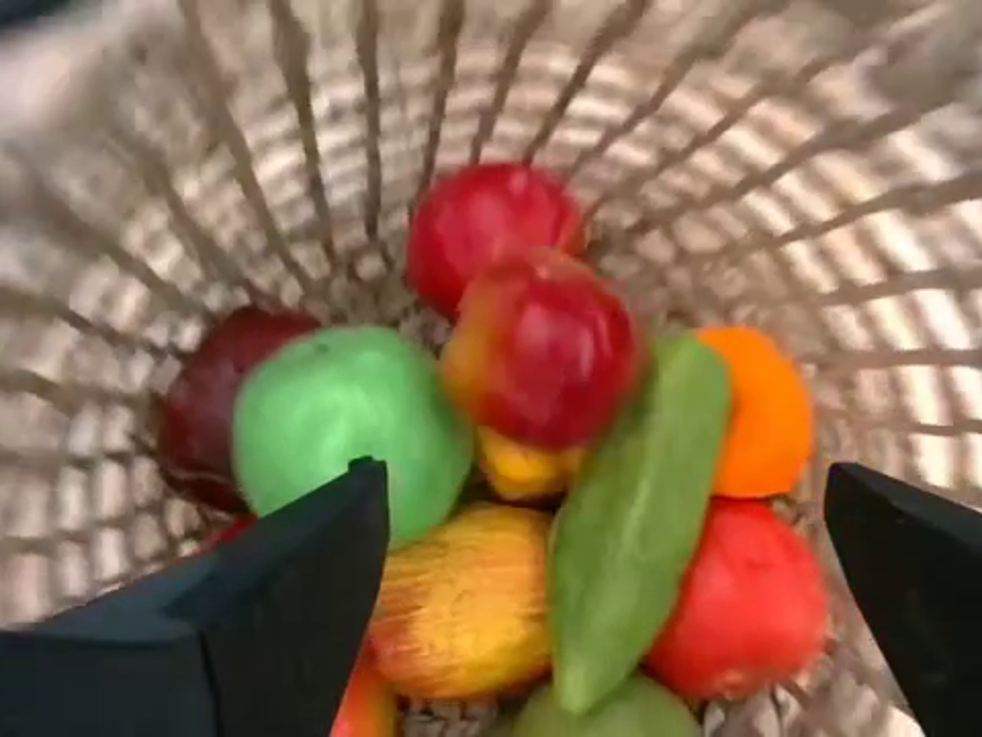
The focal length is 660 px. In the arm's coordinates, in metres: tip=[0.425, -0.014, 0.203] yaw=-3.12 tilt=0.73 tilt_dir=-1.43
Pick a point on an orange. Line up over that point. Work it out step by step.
Orange: at (766, 410)
Spot straight below the gripper: (623, 549)
Error right in the image ≈ 0.055 m
Error up in the image ≈ 0.055 m
Image right, in the arm's axes = (cos(yaw), sin(yaw)) = (cos(-3.12), sin(-3.12)) = (-1.000, -0.022)
Image up, in the arm's axes = (-sin(yaw), cos(yaw)) = (0.022, -1.000)
Move = error right * image right + error up * image up = 0.055 * (-1.000, -0.022) + 0.055 * (0.022, -1.000) = (-0.054, -0.056) m
Goal = tip + move = (0.425, -0.014) + (-0.054, -0.056) = (0.371, -0.070) m
Distance to move = sqrt((-0.054)^2 + (-0.056)^2) = 0.078 m
Lined up already (within 0.02 m)? 0.078 >= 0.02, so no
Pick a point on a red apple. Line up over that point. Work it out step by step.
Red apple: at (543, 351)
Spot straight below the gripper: (623, 549)
Error right in the image ≈ -0.021 m
Error up in the image ≈ 0.050 m
Image right, in the arm's axes = (cos(yaw), sin(yaw)) = (cos(-3.12), sin(-3.12)) = (-1.000, -0.022)
Image up, in the arm's axes = (-sin(yaw), cos(yaw)) = (0.022, -1.000)
Move = error right * image right + error up * image up = -0.021 * (-1.000, -0.022) + 0.050 * (0.022, -1.000) = (0.022, -0.050) m
Goal = tip + move = (0.425, -0.014) + (0.022, -0.050) = (0.447, -0.064) m
Distance to move = sqrt(0.022^2 + (-0.050)^2) = 0.055 m
Lined up already (within 0.02 m)? 0.055 >= 0.02, so no
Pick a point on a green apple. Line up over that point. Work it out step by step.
Green apple: at (344, 422)
Spot straight below the gripper: (623, 549)
Error right in the image ≈ -0.087 m
Error up in the image ≈ 0.038 m
Image right, in the arm's axes = (cos(yaw), sin(yaw)) = (cos(-3.12), sin(-3.12)) = (-1.000, -0.022)
Image up, in the arm's axes = (-sin(yaw), cos(yaw)) = (0.022, -1.000)
Move = error right * image right + error up * image up = -0.087 * (-1.000, -0.022) + 0.038 * (0.022, -1.000) = (0.088, -0.036) m
Goal = tip + move = (0.425, -0.014) + (0.088, -0.036) = (0.513, -0.050) m
Distance to move = sqrt(0.088^2 + (-0.036)^2) = 0.095 m
Lined up already (within 0.02 m)? 0.095 >= 0.02, so no
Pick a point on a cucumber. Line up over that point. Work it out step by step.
Cucumber: at (627, 521)
Spot straight below the gripper: (623, 549)
Error right in the image ≈ 0.001 m
Error up in the image ≈ 0.008 m
Image right, in the arm's axes = (cos(yaw), sin(yaw)) = (cos(-3.12), sin(-3.12)) = (-1.000, -0.022)
Image up, in the arm's axes = (-sin(yaw), cos(yaw)) = (0.022, -1.000)
Move = error right * image right + error up * image up = 0.001 * (-1.000, -0.022) + 0.008 * (0.022, -1.000) = (-0.001, -0.008) m
Goal = tip + move = (0.425, -0.014) + (-0.001, -0.008) = (0.424, -0.022) m
Distance to move = sqrt((-0.001)^2 + (-0.008)^2) = 0.008 m
Lined up already (within 0.02 m)? 0.008 < 0.02, so yes
